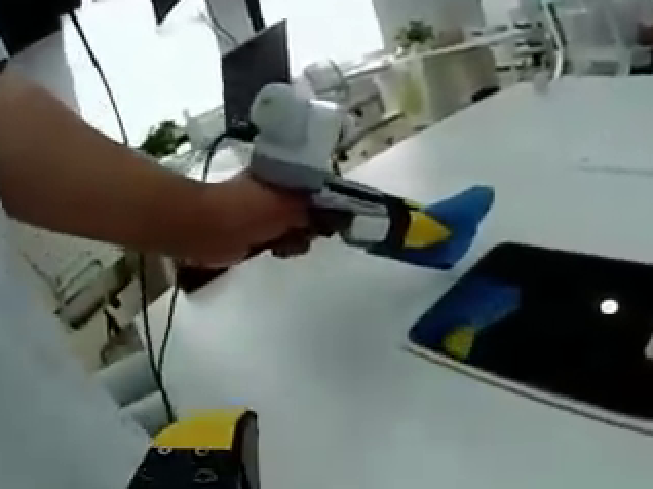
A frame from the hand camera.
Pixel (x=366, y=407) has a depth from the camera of 31.9 centimetres.
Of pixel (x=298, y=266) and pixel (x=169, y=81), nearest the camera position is pixel (x=298, y=266).
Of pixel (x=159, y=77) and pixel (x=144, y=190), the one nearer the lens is pixel (x=144, y=190).
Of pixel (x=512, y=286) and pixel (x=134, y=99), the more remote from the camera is pixel (x=134, y=99).
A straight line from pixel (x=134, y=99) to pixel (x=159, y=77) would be 31.6 centimetres long.
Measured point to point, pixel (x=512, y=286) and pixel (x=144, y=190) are 31.5 centimetres apart.
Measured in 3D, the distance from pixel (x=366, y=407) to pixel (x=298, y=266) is 30.2 centimetres.
